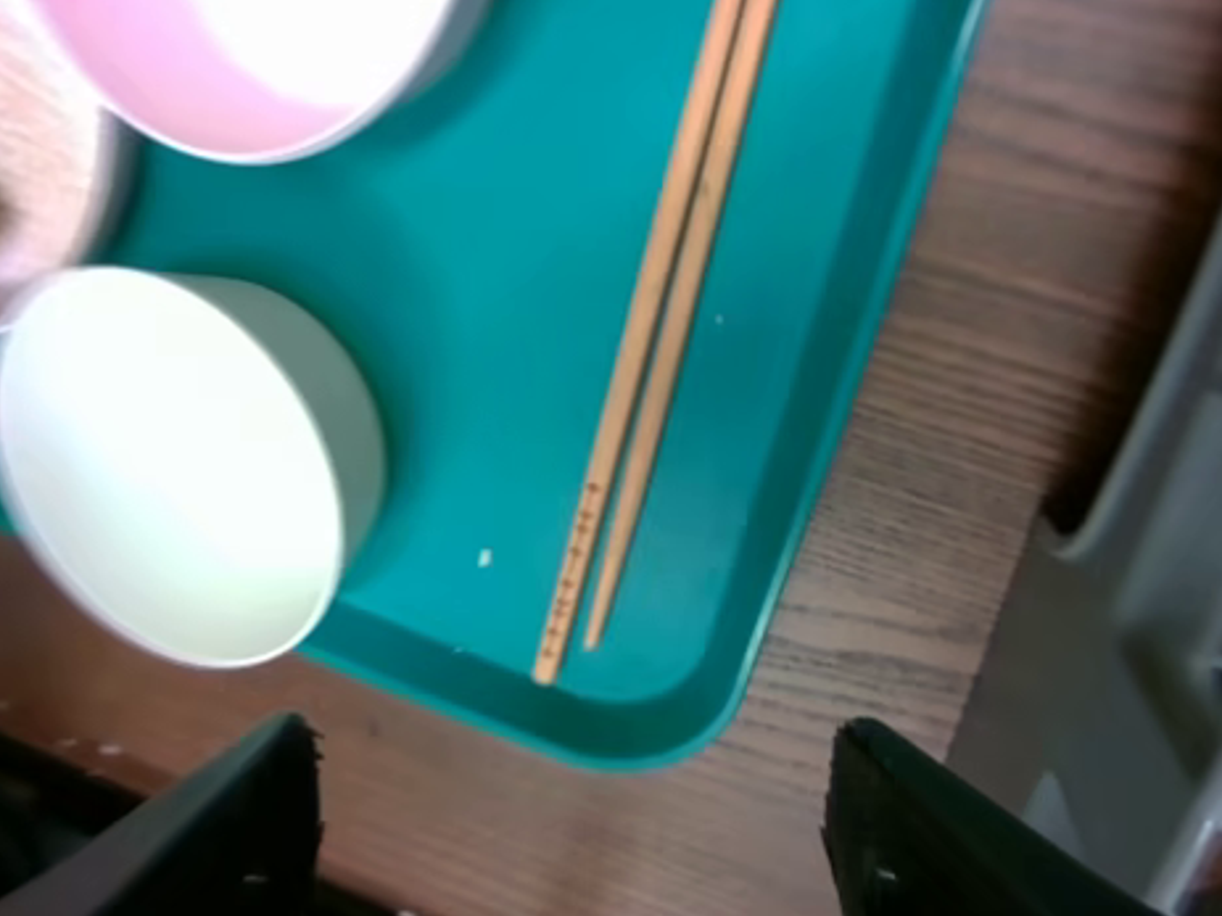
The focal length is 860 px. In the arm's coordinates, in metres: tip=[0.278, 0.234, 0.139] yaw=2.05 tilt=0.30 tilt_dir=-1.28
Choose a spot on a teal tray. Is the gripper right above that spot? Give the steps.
Teal tray: pixel (452, 236)
Spot straight below the gripper: (736, 389)
Gap right in the picture ≈ -0.080 m
Gap up in the picture ≈ 0.036 m
Picture right, in the arm's axes = (cos(yaw), sin(yaw)) = (cos(2.05), sin(2.05)) = (-0.461, 0.887)
Picture up, in the arm's axes = (-sin(yaw), cos(yaw)) = (-0.887, -0.461)
Move = gap right × picture right + gap up × picture up = -0.080 × (-0.461, 0.887) + 0.036 × (-0.887, -0.461) = (0.005, -0.088) m
Target = tip + move = (0.278, 0.234) + (0.005, -0.088) = (0.283, 0.146) m
Length of the move = √(0.005² + (-0.088)²) = 0.088 m
Lined up (within 0.02 m)? 0.088 ≥ 0.02, so no
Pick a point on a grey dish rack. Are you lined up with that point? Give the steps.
Grey dish rack: pixel (1202, 648)
Spot straight below the gripper: (736, 389)
Gap right in the picture ≈ 0.084 m
Gap up in the picture ≈ -0.011 m
Picture right, in the arm's axes = (cos(yaw), sin(yaw)) = (cos(2.05), sin(2.05)) = (-0.461, 0.887)
Picture up, in the arm's axes = (-sin(yaw), cos(yaw)) = (-0.887, -0.461)
Move = gap right × picture right + gap up × picture up = 0.084 × (-0.461, 0.887) + (-0.011) × (-0.887, -0.461) = (-0.029, 0.080) m
Target = tip + move = (0.278, 0.234) + (-0.029, 0.080) = (0.249, 0.314) m
Length of the move = √((-0.029)² + 0.080²) = 0.085 m
Lined up (within 0.02 m)? 0.085 ≥ 0.02, so no
